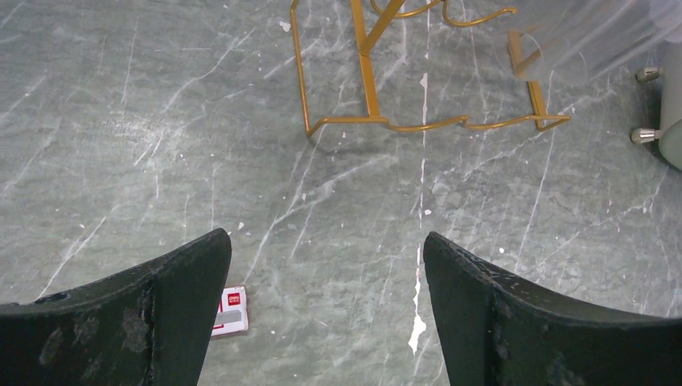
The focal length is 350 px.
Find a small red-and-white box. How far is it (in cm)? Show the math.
Location: (231, 318)
Edge pixels: (227, 288), (230, 332)
Size in the image = √((230 - 227)² + (332 - 288)²) = 44 px
Physical size ≈ 3.6 cm
Distance from the camera = focal length · physical size / size in the image = 350 · 3.6 / 44 = 28.6 cm
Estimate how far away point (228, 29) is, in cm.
35.3
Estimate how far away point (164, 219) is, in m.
0.301
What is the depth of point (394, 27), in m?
0.427
